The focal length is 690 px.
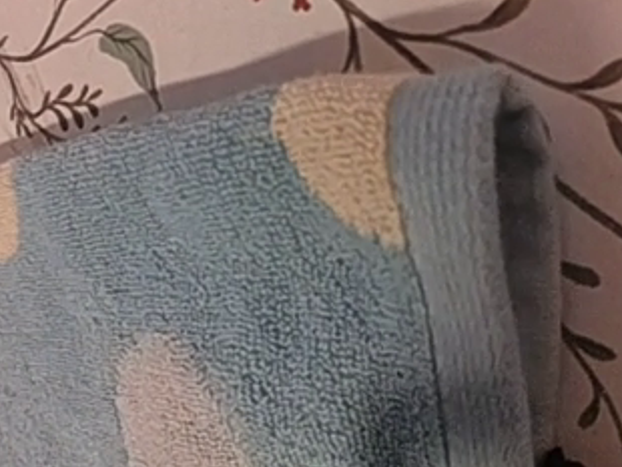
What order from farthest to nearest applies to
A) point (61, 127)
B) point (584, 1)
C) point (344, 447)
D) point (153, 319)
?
point (61, 127)
point (153, 319)
point (344, 447)
point (584, 1)

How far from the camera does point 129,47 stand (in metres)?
0.142

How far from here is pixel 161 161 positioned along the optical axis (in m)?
0.120

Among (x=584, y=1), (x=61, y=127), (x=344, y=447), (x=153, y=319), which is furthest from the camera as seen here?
(x=61, y=127)

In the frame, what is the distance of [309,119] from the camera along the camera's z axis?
94 mm

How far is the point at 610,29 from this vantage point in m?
0.080

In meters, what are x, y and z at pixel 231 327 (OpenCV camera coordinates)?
(-0.014, 0.016, 0.118)

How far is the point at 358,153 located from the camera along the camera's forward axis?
8.9 cm

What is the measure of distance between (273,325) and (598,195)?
55 millimetres

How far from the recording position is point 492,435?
8.6 centimetres

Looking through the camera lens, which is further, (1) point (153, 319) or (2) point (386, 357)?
(1) point (153, 319)

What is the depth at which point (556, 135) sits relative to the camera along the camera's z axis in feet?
0.287

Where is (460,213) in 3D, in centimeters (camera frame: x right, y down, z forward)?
(1.8, -0.2, 8.0)

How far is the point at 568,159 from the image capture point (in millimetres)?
87

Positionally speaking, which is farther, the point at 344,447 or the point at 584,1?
the point at 344,447

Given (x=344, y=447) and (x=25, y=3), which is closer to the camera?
(x=344, y=447)

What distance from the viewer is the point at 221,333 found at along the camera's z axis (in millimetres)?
120

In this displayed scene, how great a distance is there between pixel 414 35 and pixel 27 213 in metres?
0.107

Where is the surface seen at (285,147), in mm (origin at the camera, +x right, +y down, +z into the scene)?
(-4, -12, 98)

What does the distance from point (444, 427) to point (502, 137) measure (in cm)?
4.1

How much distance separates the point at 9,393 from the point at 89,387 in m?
0.052

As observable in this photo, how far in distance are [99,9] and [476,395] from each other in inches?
4.67

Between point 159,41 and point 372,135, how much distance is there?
68 millimetres
